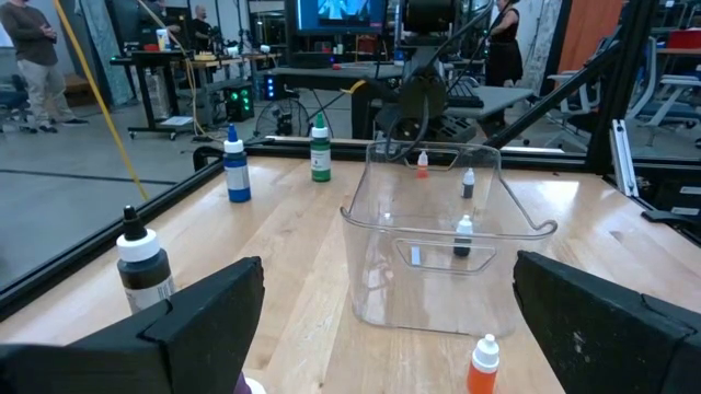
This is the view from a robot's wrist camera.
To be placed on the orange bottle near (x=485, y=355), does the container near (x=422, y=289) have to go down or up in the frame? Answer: Down
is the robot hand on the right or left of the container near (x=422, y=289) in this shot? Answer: Left
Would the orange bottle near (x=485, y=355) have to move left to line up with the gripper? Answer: Yes
